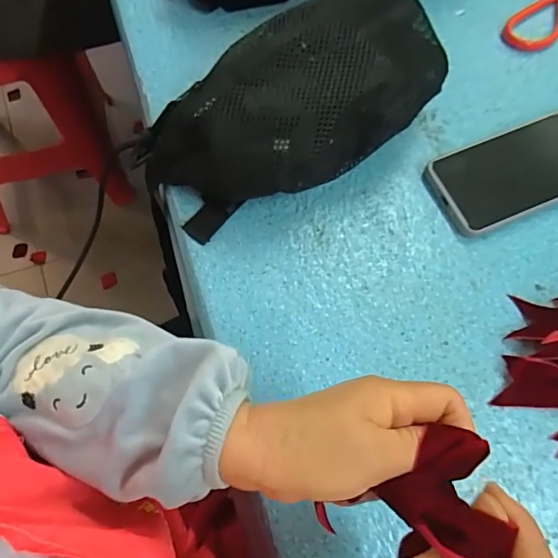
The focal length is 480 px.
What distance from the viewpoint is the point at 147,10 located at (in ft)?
1.56

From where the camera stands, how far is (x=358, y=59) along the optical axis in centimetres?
36.3

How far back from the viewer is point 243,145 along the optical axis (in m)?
0.36

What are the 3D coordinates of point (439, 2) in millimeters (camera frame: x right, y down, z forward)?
(160, -278, 523)

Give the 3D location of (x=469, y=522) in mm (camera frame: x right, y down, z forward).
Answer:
(85, 110, 215)

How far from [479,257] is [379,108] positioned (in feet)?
0.49

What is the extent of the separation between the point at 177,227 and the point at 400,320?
0.20 metres

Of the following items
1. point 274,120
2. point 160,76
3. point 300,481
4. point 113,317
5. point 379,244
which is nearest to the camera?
point 300,481

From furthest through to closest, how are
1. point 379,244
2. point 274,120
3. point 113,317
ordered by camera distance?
point 379,244 > point 274,120 > point 113,317

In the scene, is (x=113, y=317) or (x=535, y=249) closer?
(x=113, y=317)

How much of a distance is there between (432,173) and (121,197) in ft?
3.09

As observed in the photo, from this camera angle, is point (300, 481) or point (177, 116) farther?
point (177, 116)

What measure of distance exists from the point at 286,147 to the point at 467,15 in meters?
0.29

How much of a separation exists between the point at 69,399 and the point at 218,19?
0.41 metres

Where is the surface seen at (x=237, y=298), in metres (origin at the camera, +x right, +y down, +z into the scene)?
(-0.035, 0.016, 0.383)

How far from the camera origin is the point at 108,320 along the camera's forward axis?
30.2 centimetres

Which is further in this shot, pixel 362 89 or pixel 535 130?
pixel 535 130

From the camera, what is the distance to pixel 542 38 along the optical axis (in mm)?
508

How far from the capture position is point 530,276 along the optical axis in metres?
0.41

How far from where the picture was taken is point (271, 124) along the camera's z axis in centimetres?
35.5

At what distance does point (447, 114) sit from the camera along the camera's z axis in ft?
1.53

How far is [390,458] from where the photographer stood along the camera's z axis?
231 millimetres

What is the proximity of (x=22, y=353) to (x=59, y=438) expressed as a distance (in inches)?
2.20
